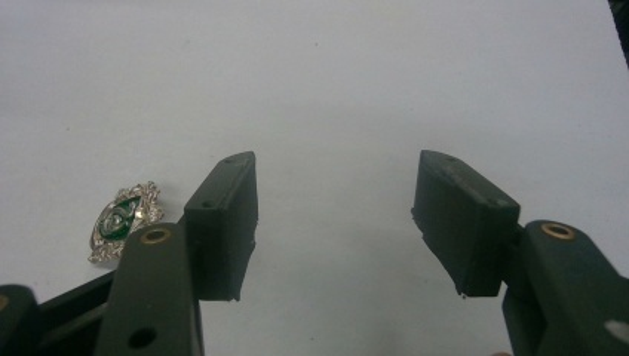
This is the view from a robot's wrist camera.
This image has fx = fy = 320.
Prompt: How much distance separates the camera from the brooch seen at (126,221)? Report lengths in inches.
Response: Estimated at 5.0 inches.

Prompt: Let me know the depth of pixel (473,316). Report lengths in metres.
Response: Approximately 0.114 metres.

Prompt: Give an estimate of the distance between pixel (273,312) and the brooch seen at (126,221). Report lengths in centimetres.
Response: Just about 6.8 centimetres.

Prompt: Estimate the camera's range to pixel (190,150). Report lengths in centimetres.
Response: 15.9 centimetres from the camera.

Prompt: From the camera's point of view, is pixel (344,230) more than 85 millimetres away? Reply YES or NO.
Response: YES

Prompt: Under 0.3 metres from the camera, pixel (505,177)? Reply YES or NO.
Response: YES

